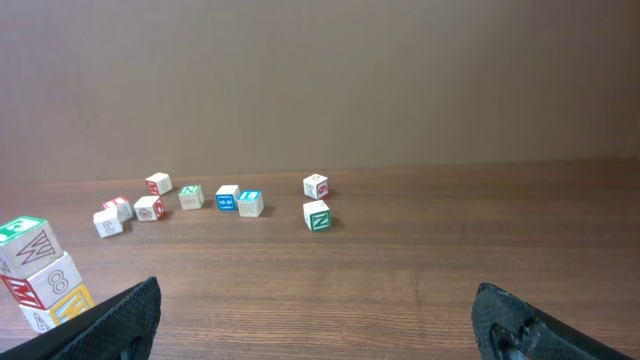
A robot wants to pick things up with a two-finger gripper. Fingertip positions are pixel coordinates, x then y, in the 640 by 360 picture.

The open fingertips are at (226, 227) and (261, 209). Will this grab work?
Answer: No

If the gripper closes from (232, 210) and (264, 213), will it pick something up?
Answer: Yes

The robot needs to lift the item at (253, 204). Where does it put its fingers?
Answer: [[238, 218], [270, 201]]

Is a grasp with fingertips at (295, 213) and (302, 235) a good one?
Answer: No

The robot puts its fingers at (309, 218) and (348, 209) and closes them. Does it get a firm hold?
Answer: No

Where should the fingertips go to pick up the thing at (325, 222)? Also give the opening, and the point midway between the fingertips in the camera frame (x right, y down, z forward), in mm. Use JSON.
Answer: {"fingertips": [[298, 225], [334, 216]], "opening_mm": 54, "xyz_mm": [0, 60, 465]}

